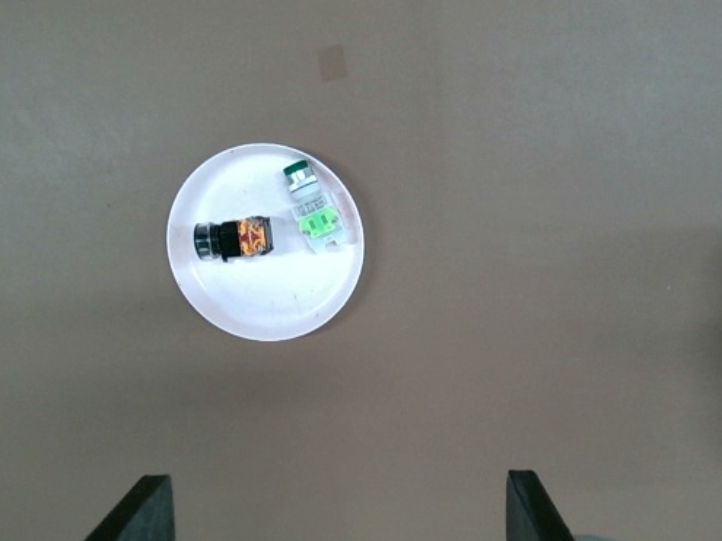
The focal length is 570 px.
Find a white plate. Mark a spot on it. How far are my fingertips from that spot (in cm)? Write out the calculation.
Where the fingertips would meet: at (344, 485), depth: about 16.4 cm
White plate: at (279, 295), depth: about 55.0 cm
Ahead = object depth - fingertip depth = 55.0 - 16.4 = 38.6 cm
Right of the fingertips: about -8.7 cm
Down from the fingertips: about -3.9 cm
Straight-line distance = sqrt(ahead^2 + right^2 + down^2) = sqrt(38.6^2 + (-8.7)^2 + (-3.9)^2) = 39.8 cm
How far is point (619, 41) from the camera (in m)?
0.502
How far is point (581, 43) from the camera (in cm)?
50.3
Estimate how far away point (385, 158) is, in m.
0.527
